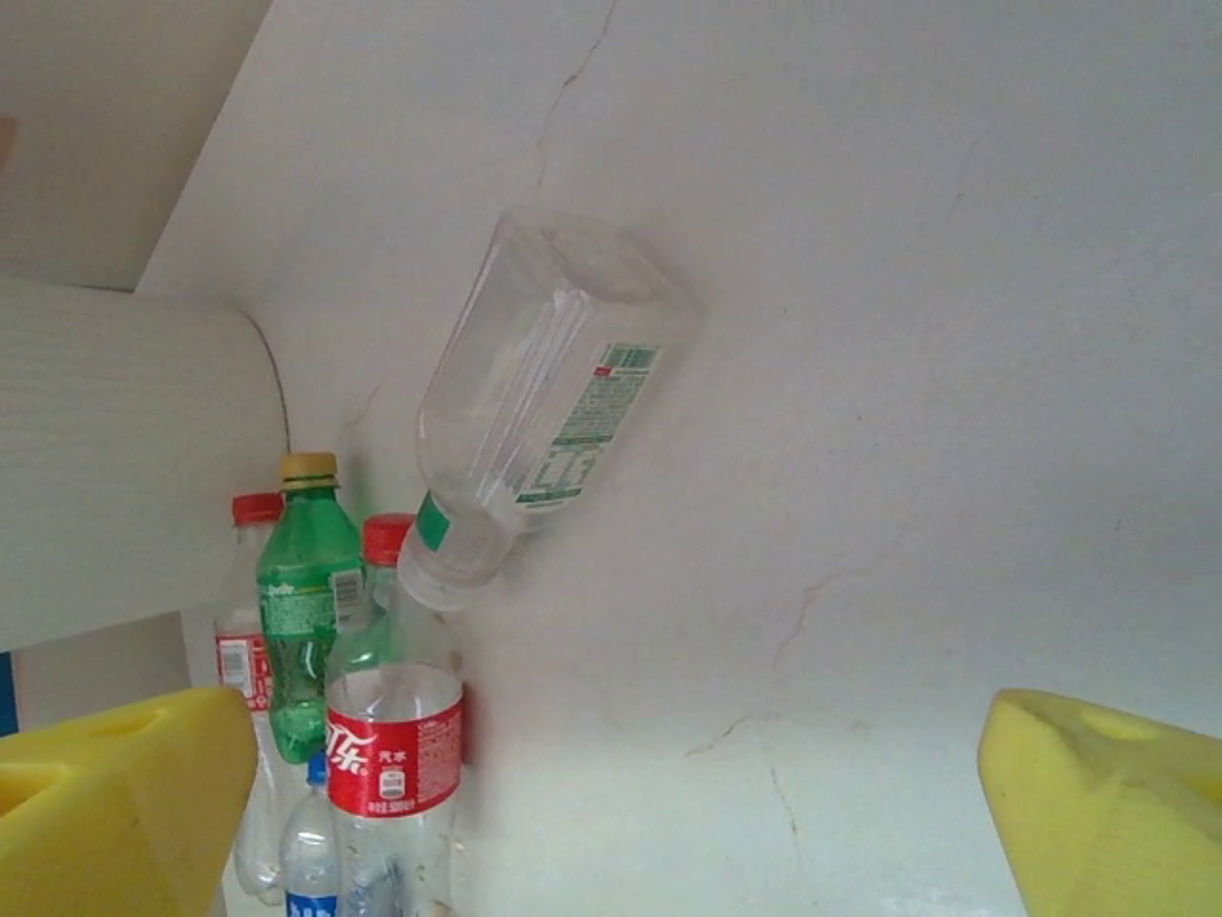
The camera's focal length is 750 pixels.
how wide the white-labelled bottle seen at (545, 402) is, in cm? 6.6 cm
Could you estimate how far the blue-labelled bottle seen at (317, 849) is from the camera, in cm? 40.5 cm
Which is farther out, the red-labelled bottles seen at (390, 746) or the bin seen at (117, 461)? the bin
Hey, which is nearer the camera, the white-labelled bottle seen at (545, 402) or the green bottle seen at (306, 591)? the white-labelled bottle
